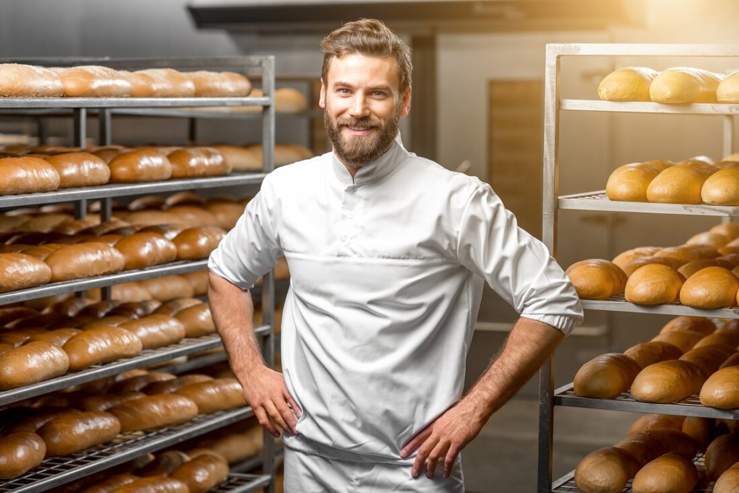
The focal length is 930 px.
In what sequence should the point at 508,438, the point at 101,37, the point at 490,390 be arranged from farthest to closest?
1. the point at 101,37
2. the point at 508,438
3. the point at 490,390

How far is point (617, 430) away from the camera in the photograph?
4.82m

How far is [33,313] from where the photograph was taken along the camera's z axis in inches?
122

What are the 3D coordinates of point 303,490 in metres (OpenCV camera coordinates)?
(-0.16, 0.58, 2.20)

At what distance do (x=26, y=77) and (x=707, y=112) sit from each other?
70.8 inches

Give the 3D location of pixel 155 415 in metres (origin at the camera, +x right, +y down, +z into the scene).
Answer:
(-0.70, 0.55, 3.01)

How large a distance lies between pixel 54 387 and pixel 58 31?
357cm

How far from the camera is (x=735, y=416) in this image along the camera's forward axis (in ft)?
7.39

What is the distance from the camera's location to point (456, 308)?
210cm

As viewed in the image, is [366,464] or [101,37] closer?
[366,464]

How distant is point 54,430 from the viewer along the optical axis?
8.97 feet

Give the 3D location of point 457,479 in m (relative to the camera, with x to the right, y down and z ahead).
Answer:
(0.20, 0.53, 2.12)

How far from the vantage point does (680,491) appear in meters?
2.36

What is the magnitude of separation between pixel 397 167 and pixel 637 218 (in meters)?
3.67

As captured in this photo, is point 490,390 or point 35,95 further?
point 35,95

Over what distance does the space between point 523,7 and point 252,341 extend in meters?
3.06

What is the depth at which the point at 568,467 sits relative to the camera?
422cm

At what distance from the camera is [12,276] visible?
248 centimetres

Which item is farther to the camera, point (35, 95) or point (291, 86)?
point (291, 86)

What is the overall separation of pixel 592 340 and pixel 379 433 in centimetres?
371

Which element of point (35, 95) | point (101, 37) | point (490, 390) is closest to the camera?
point (490, 390)

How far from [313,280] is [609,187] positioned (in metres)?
0.84

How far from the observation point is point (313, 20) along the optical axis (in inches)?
205
